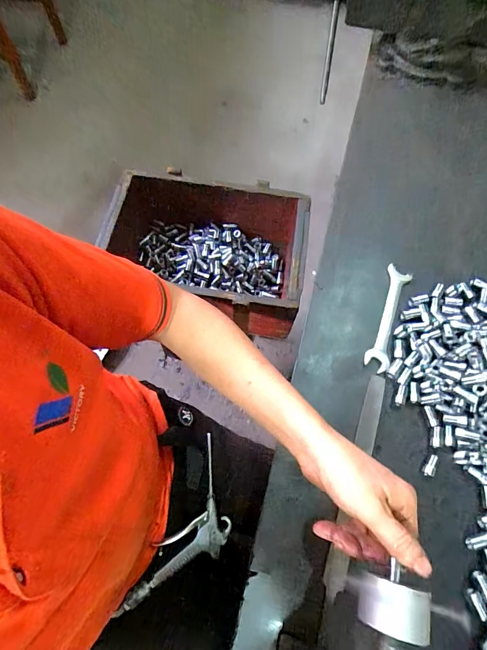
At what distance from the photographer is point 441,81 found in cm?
76.2

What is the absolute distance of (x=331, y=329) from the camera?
0.51 m

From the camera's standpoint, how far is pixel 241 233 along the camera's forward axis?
2.456 ft

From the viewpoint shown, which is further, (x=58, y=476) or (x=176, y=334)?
(x=176, y=334)

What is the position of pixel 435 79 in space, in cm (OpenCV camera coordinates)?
(40.7, -52.0, 75.4)

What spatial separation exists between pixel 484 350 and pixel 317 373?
21.8cm

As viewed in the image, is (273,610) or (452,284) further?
(452,284)

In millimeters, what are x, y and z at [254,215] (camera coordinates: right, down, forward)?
(22, -222, 719)

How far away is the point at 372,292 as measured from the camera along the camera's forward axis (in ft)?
1.80

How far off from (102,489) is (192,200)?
22.20 inches

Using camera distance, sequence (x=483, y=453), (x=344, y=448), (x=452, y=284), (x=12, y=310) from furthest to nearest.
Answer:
(x=452, y=284)
(x=483, y=453)
(x=344, y=448)
(x=12, y=310)

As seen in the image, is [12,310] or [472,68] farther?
[472,68]

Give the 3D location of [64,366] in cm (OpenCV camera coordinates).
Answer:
(-12.4, 2.9, 24.7)

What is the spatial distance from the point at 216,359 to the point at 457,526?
35.5cm

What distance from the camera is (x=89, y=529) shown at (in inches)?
10.91

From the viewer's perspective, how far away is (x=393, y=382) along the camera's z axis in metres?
0.48

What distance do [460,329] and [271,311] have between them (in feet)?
0.90

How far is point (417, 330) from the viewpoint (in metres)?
0.50

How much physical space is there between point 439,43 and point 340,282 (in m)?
0.53

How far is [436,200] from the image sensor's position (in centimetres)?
64.6

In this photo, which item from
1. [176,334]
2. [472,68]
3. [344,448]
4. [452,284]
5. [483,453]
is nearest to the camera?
[344,448]

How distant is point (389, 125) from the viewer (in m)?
0.73

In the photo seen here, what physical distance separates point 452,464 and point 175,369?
789 mm
